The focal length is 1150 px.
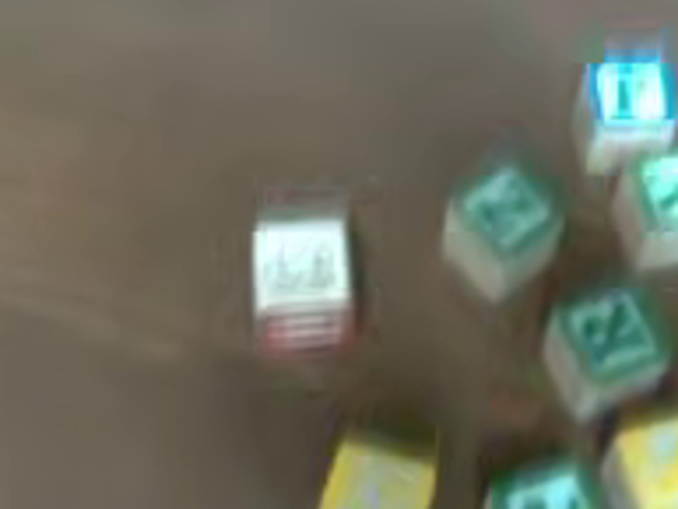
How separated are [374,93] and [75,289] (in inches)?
5.23

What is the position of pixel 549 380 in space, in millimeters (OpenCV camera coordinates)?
(73, 43, 386)

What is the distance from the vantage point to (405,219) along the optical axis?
41.8cm

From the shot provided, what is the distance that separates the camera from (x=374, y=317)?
0.399 metres

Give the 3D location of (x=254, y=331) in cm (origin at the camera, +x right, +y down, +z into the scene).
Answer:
(-2.7, 2.6, 39.8)

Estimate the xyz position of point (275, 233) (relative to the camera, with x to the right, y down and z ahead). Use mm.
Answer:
(-19, -7, 381)

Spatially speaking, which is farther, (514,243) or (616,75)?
(616,75)

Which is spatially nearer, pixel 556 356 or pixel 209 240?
pixel 556 356

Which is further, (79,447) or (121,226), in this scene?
(121,226)

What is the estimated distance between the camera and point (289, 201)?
423mm

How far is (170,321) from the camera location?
40.0 cm

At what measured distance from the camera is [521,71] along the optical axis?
449mm

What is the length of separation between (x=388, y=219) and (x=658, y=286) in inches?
3.97

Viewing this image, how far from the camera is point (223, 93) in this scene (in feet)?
1.464

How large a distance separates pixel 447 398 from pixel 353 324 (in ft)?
0.137

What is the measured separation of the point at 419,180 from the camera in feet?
1.397

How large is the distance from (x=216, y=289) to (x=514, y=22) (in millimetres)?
165

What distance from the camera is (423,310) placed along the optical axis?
0.400 meters

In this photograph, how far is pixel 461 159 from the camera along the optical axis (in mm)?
430

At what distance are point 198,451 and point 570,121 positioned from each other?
0.187 meters

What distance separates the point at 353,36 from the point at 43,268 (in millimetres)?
148
